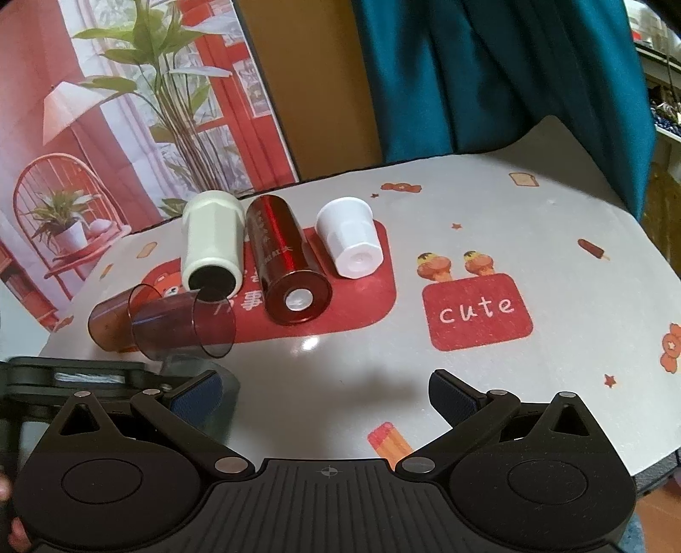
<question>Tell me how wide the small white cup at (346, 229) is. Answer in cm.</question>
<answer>The real width of the small white cup at (346, 229) is roughly 5 centimetres.</answer>
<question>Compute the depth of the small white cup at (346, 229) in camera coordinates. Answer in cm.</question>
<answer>From the lens, the small white cup at (346, 229) is about 30 centimetres away.</answer>
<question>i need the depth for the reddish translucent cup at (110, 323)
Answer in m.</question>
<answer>Looking through the camera, the reddish translucent cup at (110, 323) is about 0.31 metres away.</answer>
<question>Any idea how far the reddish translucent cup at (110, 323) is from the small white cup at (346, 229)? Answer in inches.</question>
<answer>The actual distance between the reddish translucent cup at (110, 323) and the small white cup at (346, 229) is close to 11 inches.</answer>
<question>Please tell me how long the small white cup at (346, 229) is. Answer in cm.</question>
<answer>Along its longest axis, the small white cup at (346, 229) measures 9 centimetres.</answer>
